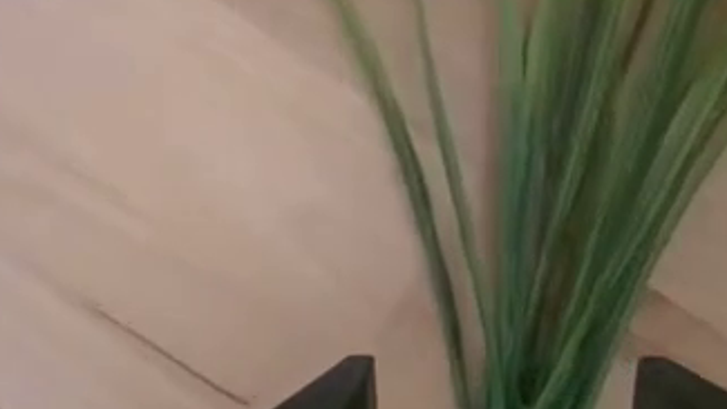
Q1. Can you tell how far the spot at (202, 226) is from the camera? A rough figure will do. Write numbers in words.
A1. one hundred fifty-two millimetres

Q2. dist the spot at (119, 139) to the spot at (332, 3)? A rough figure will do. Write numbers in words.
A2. fifty-two millimetres

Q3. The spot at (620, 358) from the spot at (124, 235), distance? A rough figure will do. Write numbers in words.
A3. one hundred six millimetres

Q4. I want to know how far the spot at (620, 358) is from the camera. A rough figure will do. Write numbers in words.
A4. one hundred forty-seven millimetres

